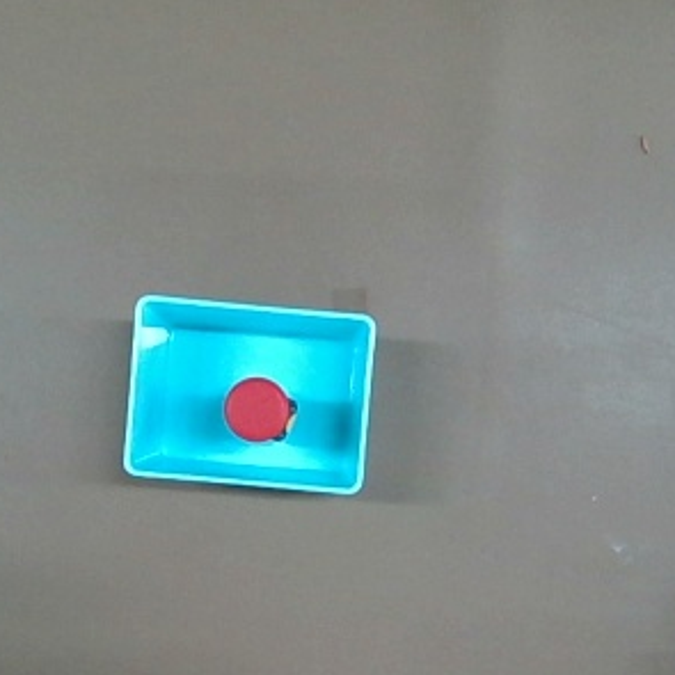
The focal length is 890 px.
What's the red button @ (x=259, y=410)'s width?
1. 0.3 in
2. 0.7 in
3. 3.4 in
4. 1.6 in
4. 1.6 in
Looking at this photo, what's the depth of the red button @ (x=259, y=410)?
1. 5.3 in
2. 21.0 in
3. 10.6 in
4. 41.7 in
2. 21.0 in
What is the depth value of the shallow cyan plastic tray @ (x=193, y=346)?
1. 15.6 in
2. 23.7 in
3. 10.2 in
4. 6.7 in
2. 23.7 in
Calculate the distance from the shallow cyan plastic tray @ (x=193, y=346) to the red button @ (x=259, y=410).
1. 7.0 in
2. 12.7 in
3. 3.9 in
3. 3.9 in
